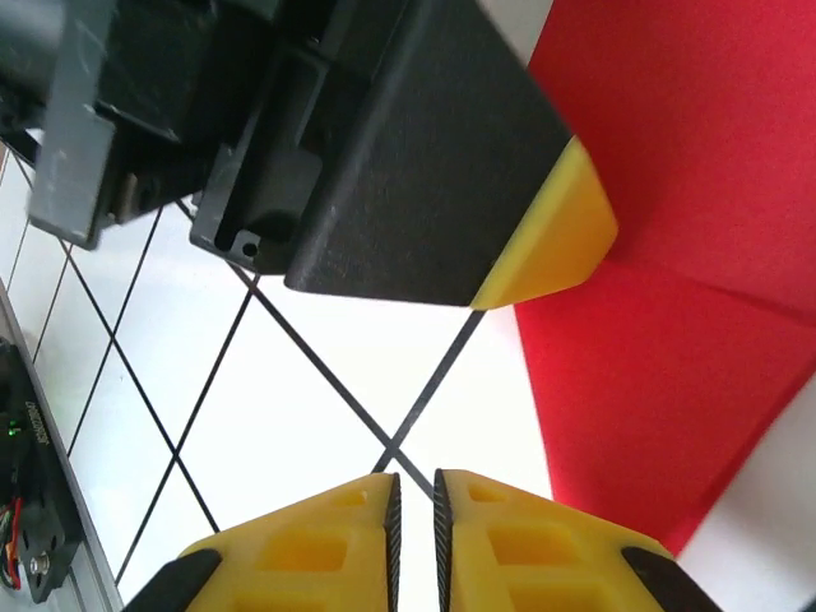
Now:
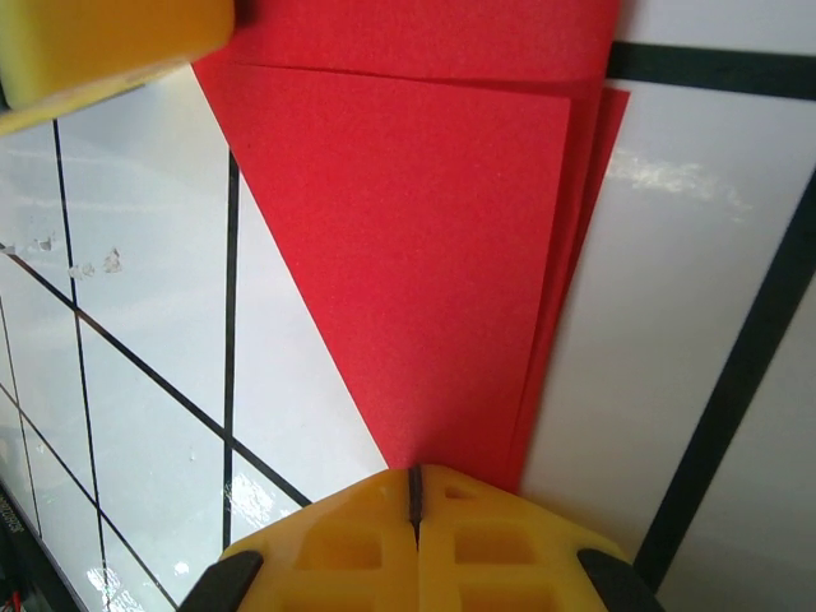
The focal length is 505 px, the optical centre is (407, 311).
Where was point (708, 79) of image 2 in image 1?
out of view
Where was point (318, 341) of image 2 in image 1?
[534, 408]
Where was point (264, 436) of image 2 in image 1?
[436, 458]
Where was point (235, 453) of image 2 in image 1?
[393, 461]
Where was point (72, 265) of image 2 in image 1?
hidden
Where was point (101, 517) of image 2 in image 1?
[175, 464]
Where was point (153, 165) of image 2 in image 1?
hidden
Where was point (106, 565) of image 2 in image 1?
[155, 507]
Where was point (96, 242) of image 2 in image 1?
hidden
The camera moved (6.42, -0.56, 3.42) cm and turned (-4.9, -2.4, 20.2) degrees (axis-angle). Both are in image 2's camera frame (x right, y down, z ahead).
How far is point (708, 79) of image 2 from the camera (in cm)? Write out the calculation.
Match in image 1: out of view, so can't triangulate
Depth ≈ 5.4 cm
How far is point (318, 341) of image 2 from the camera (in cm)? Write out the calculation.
Match in image 1: (534, 408)
Lens distortion: small
With the camera's turn undone = (534, 408) rotated by (4.9, 2.4, -20.2) degrees = (574, 312)
Disparity in x = 574 − 318 = 256 px
Pixels from centre = 574 − 407 = 167 px
Depth = (focal length × move right − pixels from centre × move ahead) / disparity = (505 × 6.42 − 167 × 3.42) / 256 = (3242.1 − 571.14) / 256 = 2670.96 / 256 = 10.4 cm
